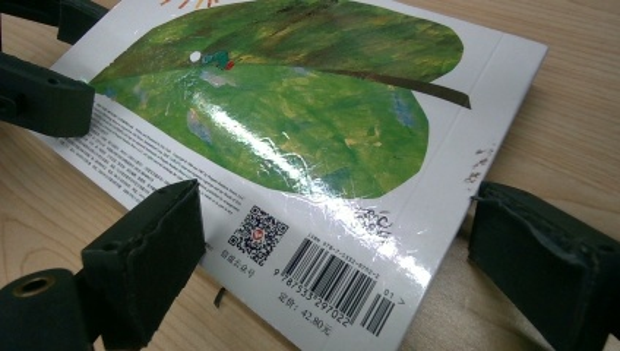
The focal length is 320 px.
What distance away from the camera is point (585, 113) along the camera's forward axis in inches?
4.54

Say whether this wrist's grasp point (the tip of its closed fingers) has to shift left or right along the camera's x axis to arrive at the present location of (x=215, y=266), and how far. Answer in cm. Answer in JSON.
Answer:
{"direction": "left", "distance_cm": 3.5}

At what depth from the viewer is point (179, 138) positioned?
10.6 centimetres

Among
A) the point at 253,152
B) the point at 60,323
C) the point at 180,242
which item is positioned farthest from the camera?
the point at 253,152

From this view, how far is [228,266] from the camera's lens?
0.291ft

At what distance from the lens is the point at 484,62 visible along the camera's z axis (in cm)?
10.0

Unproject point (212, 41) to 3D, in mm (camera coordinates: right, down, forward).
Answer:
(-40, -55, 131)

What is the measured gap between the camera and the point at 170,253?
6.9cm

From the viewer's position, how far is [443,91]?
97mm

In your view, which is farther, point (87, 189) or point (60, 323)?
point (87, 189)

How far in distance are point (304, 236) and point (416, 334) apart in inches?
1.76

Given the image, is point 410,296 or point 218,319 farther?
point 218,319

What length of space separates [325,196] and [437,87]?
0.050m

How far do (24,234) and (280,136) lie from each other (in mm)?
131

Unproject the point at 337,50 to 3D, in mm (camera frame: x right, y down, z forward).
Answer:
(10, -44, 111)

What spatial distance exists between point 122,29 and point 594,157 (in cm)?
19.9

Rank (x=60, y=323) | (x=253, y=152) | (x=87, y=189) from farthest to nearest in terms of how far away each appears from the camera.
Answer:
(x=87, y=189) > (x=253, y=152) > (x=60, y=323)

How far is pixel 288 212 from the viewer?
0.291 ft

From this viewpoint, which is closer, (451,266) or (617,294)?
(617,294)

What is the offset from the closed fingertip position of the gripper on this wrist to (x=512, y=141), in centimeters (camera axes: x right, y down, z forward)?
(6.6, -1.9, 0.3)

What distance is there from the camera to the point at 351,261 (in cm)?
8.0

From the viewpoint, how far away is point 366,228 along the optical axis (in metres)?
0.082

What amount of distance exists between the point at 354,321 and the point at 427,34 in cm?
9.4

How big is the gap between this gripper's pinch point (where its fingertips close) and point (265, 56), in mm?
57

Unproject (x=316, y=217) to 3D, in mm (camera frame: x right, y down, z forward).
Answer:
(2, 11, 86)

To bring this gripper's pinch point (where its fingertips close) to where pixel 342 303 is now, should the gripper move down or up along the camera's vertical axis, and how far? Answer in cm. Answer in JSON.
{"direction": "down", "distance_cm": 2.5}
